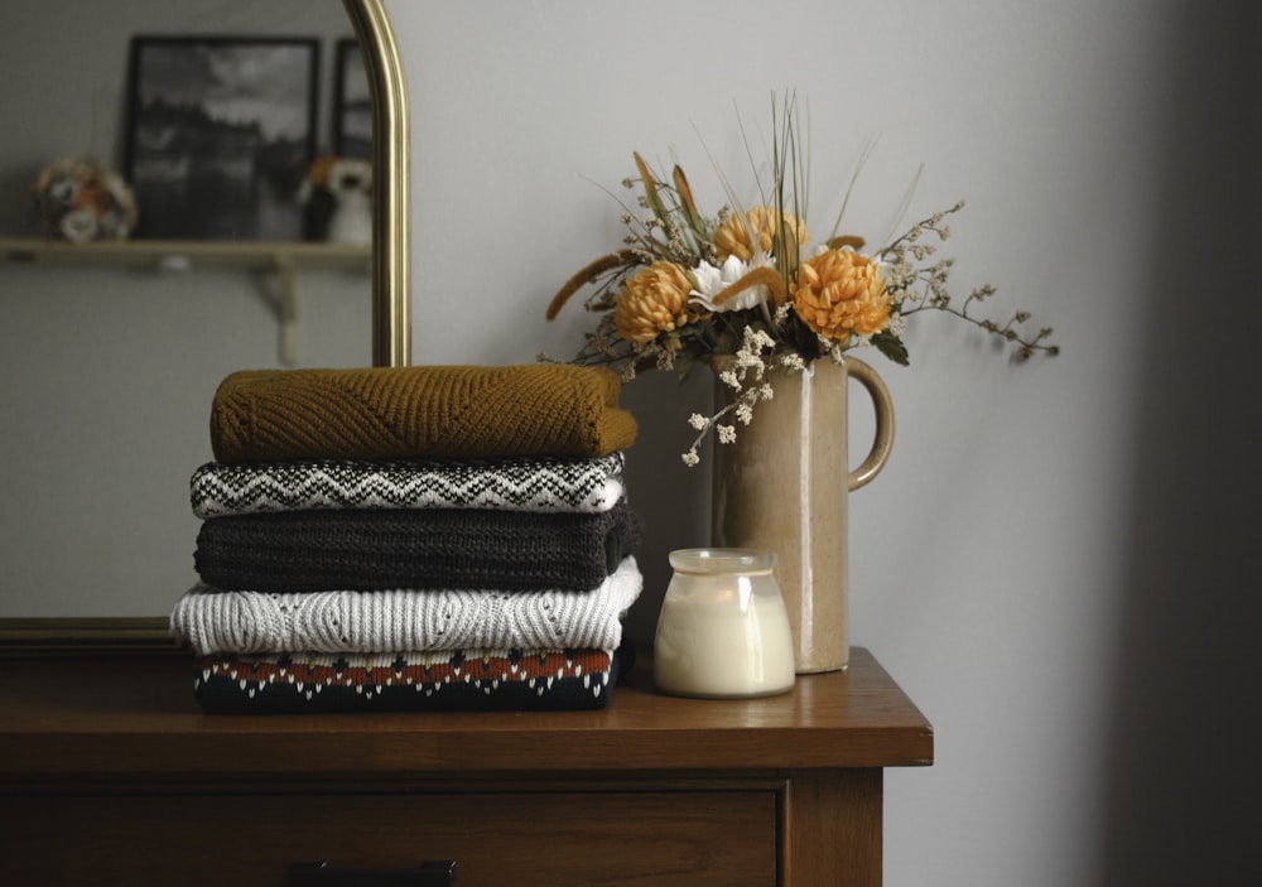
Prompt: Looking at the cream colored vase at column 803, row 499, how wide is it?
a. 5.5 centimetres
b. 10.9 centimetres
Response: b.

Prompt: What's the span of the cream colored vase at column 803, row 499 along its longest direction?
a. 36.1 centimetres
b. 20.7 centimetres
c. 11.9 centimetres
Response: b.

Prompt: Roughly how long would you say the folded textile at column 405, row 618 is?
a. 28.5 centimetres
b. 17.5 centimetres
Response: a.

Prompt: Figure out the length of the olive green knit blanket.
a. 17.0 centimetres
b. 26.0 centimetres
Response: b.

